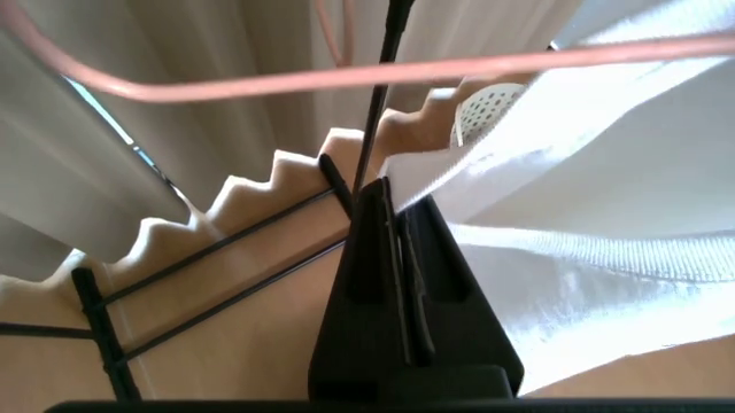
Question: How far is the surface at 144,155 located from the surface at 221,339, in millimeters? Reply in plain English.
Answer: The vector from the surface at 144,155 to the surface at 221,339 has a length of 516 mm.

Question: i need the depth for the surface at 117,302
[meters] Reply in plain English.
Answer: The depth of the surface at 117,302 is 1.000 m.

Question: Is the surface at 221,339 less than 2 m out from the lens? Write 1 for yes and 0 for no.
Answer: 1

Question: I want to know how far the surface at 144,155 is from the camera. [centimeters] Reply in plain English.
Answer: Relative to the camera, the surface at 144,155 sits at a depth of 78.7 cm.

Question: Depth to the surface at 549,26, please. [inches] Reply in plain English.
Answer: The surface at 549,26 is at a depth of 48.4 in.

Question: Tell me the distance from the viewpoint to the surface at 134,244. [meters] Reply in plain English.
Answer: The distance from the camera to the surface at 134,244 is 1.058 m.

